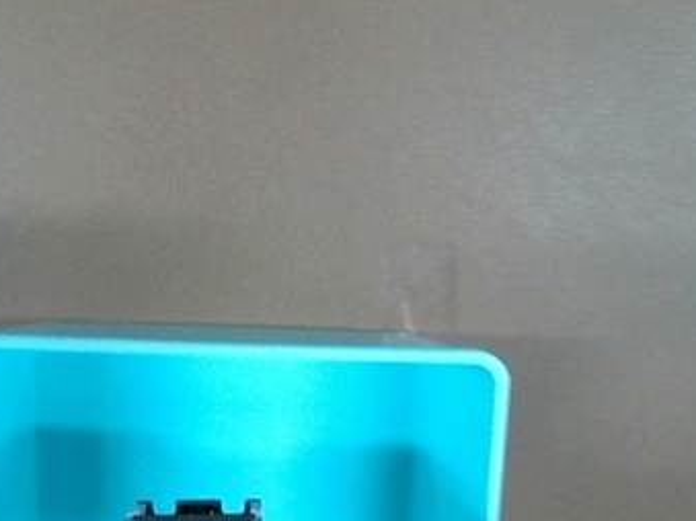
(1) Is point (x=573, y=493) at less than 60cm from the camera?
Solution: Yes
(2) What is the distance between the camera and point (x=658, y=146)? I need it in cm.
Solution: 26.6cm
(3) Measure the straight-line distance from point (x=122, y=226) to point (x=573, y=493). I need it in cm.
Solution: 17.4cm
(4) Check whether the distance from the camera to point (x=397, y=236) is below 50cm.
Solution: Yes
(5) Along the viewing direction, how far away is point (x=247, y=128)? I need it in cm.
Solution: 25.2cm
